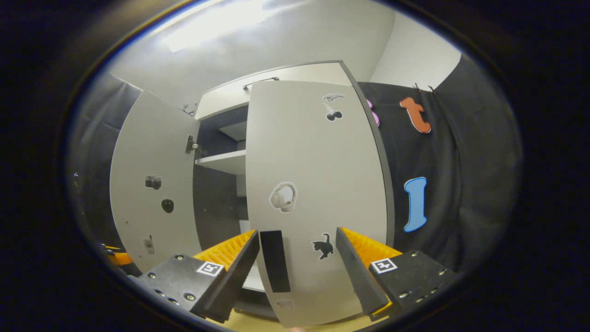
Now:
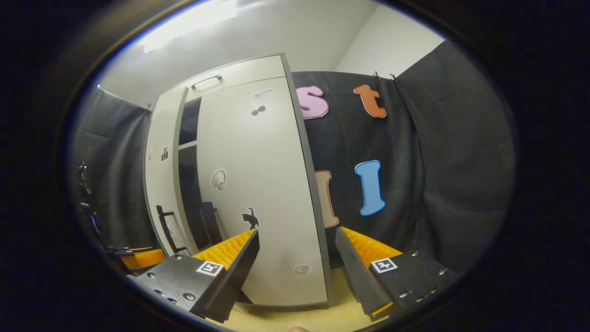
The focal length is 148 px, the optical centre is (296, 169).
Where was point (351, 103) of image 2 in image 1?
[398, 117]
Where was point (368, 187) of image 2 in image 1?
[414, 204]
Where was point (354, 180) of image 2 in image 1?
[402, 197]
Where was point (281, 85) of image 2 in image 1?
[349, 92]
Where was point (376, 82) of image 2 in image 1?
[417, 94]
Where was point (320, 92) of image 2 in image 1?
[370, 104]
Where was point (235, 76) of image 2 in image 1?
[296, 80]
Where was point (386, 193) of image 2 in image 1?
[428, 210]
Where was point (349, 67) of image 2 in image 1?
[384, 79]
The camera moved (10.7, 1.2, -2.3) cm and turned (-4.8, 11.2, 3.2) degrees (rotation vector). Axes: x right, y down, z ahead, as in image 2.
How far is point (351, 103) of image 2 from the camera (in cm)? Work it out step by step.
Match in image 1: (398, 117)
Lens distortion: too large to triangulate
Depth ~ 70.4 cm
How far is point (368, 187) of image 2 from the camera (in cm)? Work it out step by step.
Match in image 1: (414, 204)
Lens distortion: too large to triangulate
Depth ~ 67.4 cm
